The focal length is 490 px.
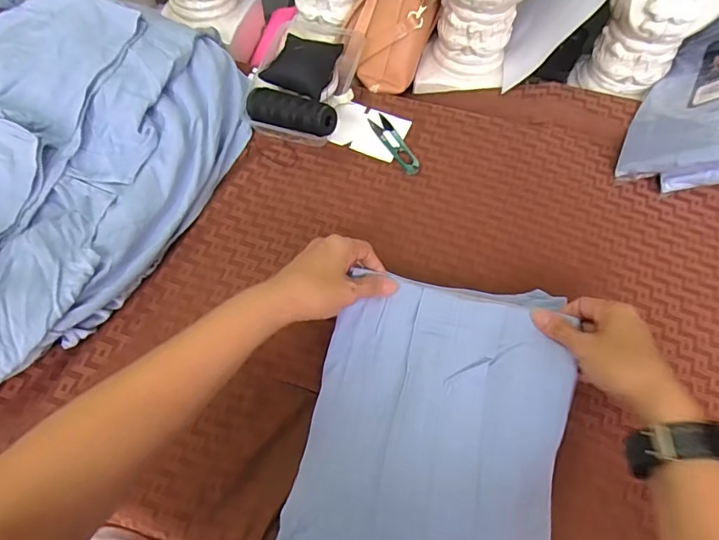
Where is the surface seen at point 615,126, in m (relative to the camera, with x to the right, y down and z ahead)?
(0.319, -0.178, 0.606)

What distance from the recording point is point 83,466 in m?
0.292

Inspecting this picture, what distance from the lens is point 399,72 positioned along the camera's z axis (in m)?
0.655

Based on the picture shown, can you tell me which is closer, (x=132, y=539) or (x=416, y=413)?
(x=416, y=413)

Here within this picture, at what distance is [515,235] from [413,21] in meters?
0.298

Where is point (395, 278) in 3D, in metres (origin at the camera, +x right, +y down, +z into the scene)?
(0.035, 0.009, 0.472)

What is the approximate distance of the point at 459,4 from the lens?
0.616 meters

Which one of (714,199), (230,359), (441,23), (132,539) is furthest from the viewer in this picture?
(441,23)

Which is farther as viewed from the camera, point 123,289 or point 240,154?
point 240,154

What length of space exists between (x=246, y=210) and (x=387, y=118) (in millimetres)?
220

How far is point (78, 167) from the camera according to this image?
536mm

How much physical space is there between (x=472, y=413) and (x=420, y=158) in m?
0.319

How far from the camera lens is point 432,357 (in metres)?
0.441

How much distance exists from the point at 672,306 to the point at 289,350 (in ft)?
1.311

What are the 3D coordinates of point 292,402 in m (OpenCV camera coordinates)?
(-0.062, 0.121, 0.449)

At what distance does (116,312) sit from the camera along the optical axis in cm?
49.2

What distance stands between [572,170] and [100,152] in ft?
1.804

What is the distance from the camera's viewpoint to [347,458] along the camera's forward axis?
39.7 cm

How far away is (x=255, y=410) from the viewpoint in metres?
0.448

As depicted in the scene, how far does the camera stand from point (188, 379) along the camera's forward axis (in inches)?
13.24

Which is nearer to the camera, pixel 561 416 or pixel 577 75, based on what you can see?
pixel 561 416

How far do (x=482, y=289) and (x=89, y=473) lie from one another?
38.4cm

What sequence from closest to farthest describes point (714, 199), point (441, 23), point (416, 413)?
point (416, 413), point (714, 199), point (441, 23)
